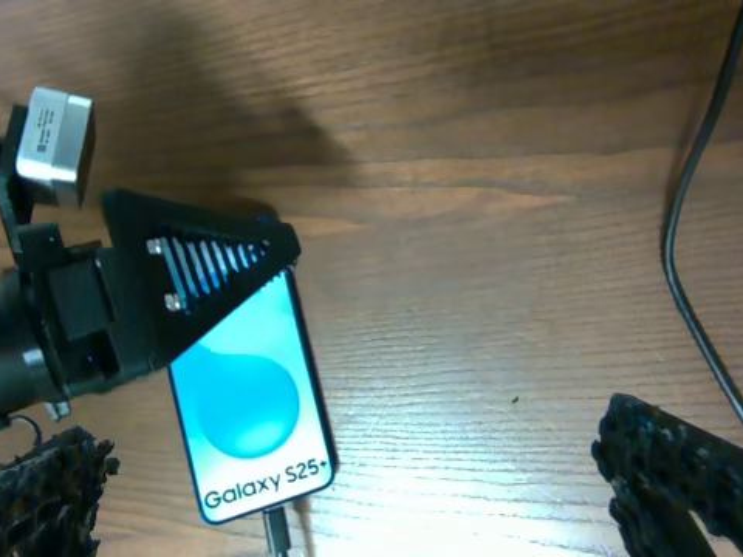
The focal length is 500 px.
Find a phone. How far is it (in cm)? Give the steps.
Pixel: (243, 376)
Edge pixels: (178, 415), (318, 382)
Size in pixels = √((318 - 178)² + (415 - 382)²) = 144 px
Real size ≈ 8.2 cm
Depth = focal length × real size / size in pixels = 500 × 8.2 / 144 = 28.5 cm
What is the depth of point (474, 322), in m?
0.263
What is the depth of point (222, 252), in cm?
20.5
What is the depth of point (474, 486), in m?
0.263
